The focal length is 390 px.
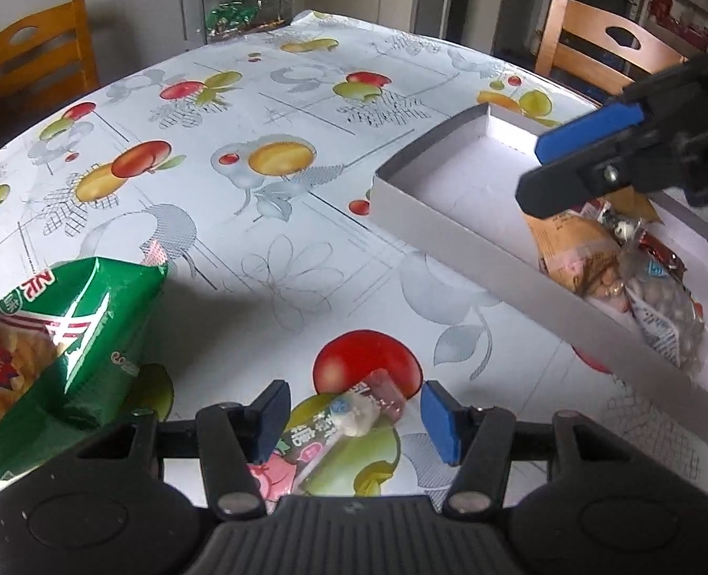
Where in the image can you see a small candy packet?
(345,423)

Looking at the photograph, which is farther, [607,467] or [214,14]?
[214,14]

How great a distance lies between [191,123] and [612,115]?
1.217ft

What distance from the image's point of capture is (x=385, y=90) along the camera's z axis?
416 millimetres

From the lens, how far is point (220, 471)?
6.7cm

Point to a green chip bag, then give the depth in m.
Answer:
(49,343), 0.126 m

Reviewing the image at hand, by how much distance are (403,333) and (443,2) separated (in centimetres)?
275.6

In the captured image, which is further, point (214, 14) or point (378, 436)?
point (214, 14)

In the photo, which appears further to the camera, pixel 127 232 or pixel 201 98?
pixel 201 98

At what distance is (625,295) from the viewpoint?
0.722ft

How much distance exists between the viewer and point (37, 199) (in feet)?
0.91

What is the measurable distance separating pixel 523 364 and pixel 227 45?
2.051 ft

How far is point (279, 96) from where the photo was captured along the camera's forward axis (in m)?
0.40

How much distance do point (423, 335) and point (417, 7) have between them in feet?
8.23

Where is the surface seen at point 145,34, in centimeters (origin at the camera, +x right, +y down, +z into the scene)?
(-74.2, -91.3, 103.2)

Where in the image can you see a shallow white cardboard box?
[456, 218]

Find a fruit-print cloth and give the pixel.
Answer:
[260, 165]

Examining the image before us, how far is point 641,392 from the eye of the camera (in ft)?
0.61

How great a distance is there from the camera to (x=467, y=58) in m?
0.46

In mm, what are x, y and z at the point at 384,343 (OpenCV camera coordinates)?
(17, 30, 210)

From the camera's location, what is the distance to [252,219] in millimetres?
266
